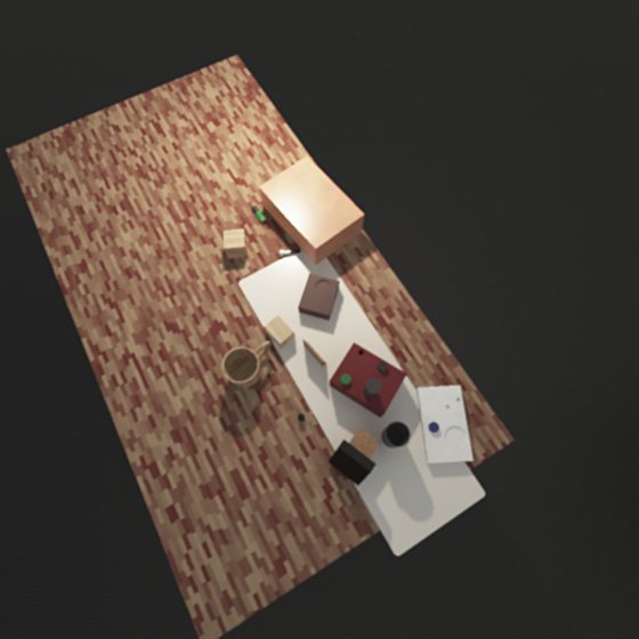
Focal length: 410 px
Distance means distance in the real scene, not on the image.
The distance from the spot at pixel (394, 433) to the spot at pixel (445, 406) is 12 cm.
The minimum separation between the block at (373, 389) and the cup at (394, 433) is 2 cm.
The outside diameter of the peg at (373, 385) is 3 cm.
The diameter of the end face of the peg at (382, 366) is 2 cm.
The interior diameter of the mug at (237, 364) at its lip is 7 cm.
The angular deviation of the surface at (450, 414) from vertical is 89°.
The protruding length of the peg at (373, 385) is 6 cm.
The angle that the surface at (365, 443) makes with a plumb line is 90°.
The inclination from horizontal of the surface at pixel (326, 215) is 0°.
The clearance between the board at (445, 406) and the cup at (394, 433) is 4 cm.
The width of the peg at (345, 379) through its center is 2 cm.
